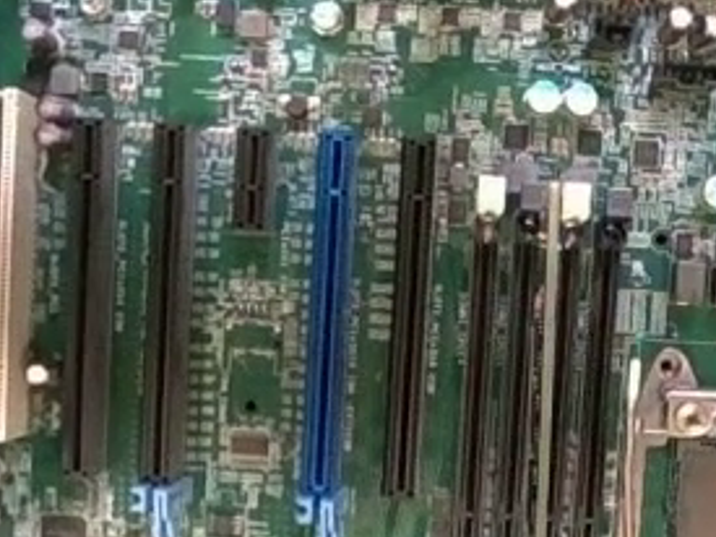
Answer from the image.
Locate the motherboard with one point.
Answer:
(243, 329)
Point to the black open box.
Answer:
The camera can't see the black open box from here.
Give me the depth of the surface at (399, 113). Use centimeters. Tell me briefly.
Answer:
The camera sees the surface at (399, 113) at a depth of 26.2 centimetres.
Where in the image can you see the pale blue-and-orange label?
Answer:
I can't spot any pale blue-and-orange label.
